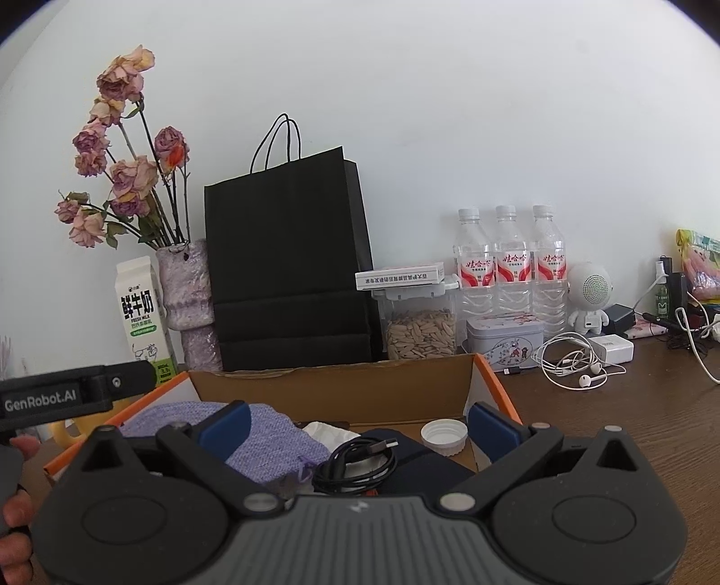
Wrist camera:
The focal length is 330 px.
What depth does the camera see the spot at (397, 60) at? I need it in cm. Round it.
46 centimeters
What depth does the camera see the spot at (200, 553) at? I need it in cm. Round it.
4 centimeters
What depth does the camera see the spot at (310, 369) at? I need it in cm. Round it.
33 centimeters
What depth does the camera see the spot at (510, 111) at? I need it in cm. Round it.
45 centimeters
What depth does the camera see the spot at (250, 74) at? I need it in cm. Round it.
51 centimeters
